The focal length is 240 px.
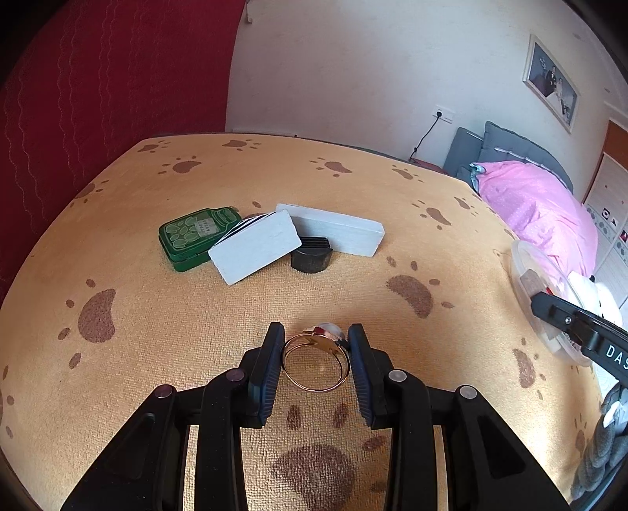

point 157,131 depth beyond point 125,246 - 26 cm
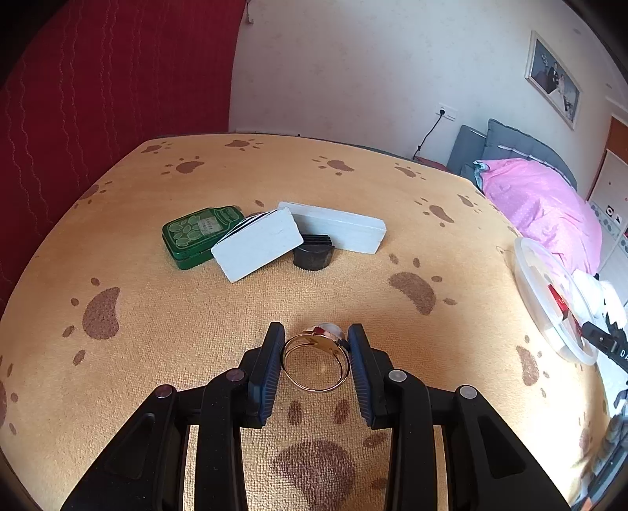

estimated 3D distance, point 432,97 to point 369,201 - 155 cm
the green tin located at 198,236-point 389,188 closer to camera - The green tin located at 198,236
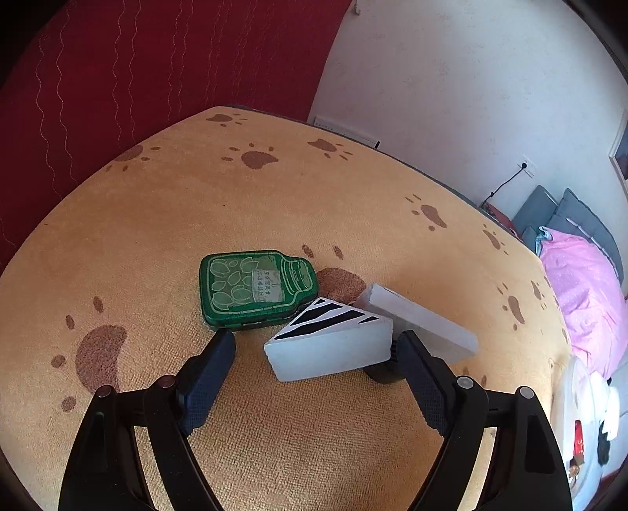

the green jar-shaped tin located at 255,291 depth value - 12 cm
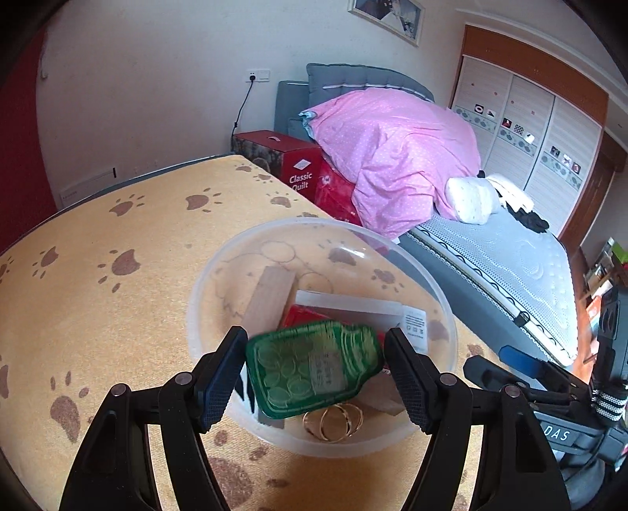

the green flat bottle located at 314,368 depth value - 10 cm
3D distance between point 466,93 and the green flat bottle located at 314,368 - 408 cm
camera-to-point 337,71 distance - 122 cm
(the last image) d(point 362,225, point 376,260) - 94 cm
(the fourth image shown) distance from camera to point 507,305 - 76 cm
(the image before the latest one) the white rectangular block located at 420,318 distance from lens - 13 cm
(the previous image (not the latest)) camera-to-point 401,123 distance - 115 cm
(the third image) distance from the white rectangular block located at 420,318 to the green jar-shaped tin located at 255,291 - 9 cm
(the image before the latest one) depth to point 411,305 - 13 cm
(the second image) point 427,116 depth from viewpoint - 127 cm
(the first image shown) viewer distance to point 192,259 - 16 cm
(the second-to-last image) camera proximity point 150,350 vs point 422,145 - Point 150,350
